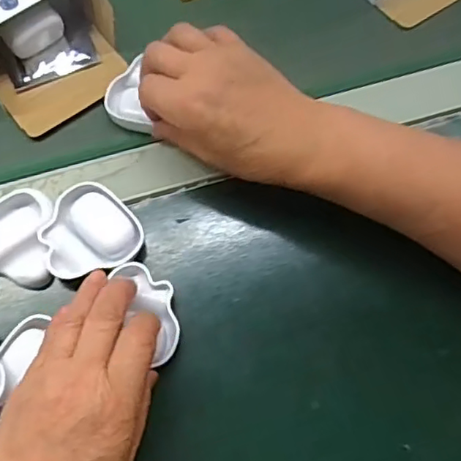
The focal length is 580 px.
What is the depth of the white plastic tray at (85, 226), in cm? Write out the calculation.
Endpoints: (42, 244), (133, 214)
Actual span ≈ 6.3 cm
Span in pixels = √((133 - 42)² + (244 - 214)²) = 96 px
Distance = focal length · actual span / span in pixels = 580 · 6.3 / 96 = 38.1 cm
